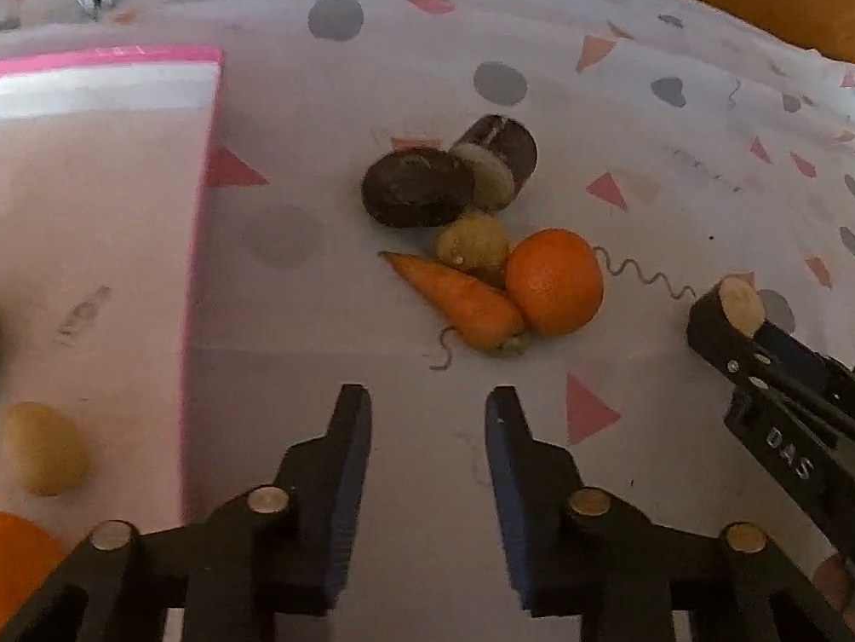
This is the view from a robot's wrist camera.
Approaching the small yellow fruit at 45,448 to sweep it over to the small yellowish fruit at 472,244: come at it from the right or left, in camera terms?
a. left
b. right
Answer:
a
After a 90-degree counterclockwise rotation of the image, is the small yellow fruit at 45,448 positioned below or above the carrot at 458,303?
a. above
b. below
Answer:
b
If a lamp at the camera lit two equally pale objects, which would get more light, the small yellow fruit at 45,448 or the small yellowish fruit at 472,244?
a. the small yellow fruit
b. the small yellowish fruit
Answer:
a
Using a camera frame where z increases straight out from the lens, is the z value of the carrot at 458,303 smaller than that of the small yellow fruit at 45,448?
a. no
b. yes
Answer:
a
